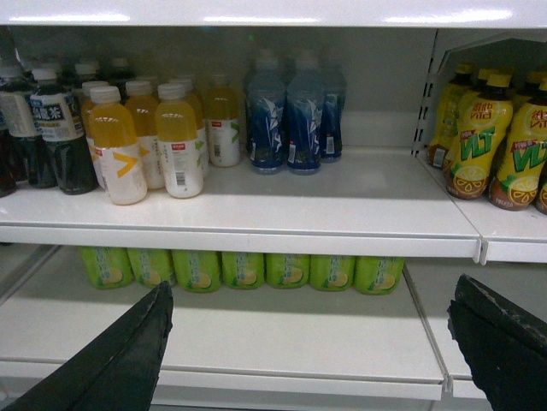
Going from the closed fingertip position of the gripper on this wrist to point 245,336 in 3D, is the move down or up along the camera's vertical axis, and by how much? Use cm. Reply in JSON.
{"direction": "down", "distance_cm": 22.3}

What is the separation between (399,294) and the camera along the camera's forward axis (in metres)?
0.751

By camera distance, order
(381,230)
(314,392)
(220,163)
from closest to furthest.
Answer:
(381,230) < (314,392) < (220,163)

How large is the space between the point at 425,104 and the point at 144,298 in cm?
77.5

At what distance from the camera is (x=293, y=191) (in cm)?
61.8

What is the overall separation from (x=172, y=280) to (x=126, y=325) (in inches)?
28.06

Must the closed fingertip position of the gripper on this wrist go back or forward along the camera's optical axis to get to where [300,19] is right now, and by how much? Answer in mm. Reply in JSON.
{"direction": "forward", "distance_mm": 242}

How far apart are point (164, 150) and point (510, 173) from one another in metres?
0.552

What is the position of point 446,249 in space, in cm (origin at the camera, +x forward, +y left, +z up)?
(49.4, -24.7, -5.8)

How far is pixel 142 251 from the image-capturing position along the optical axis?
709 millimetres

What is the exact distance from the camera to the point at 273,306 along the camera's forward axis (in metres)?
0.719

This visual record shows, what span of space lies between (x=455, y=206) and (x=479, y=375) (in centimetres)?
54.1

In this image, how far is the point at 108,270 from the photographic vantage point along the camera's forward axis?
734mm

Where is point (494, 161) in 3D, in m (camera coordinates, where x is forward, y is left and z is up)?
(0.565, -0.364, 0.081)

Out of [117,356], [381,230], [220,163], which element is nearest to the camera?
[117,356]

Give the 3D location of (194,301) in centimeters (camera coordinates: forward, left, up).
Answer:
(73.0, 17.9, -19.8)

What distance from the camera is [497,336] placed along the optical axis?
0.262 ft

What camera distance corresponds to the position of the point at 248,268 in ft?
2.376

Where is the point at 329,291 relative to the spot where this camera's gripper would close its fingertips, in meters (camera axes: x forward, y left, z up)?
(0.655, -0.106, -0.159)

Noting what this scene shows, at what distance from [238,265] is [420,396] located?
1.348 feet

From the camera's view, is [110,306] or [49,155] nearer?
[49,155]

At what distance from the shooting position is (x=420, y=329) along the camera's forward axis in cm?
67.1

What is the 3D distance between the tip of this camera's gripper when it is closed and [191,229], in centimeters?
43.5

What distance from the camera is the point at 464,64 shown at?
62.1 centimetres

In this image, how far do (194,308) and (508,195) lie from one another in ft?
2.027

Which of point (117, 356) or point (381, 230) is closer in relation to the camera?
point (117, 356)
